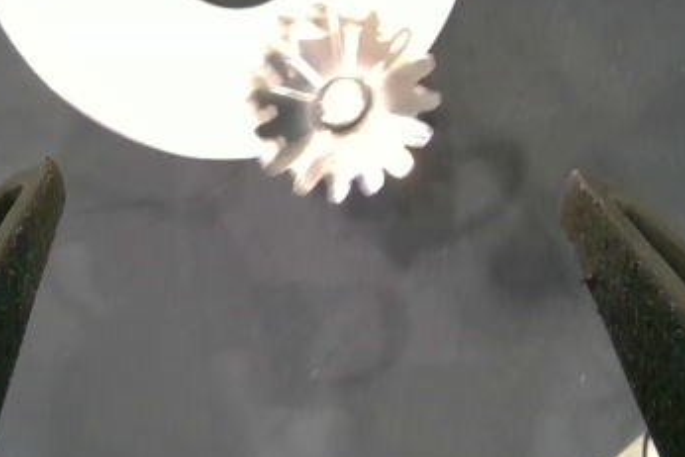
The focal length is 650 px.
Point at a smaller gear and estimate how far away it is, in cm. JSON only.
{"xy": [341, 97], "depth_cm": 16.6}
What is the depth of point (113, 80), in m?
0.185
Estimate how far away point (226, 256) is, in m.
0.219
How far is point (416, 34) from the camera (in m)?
0.194
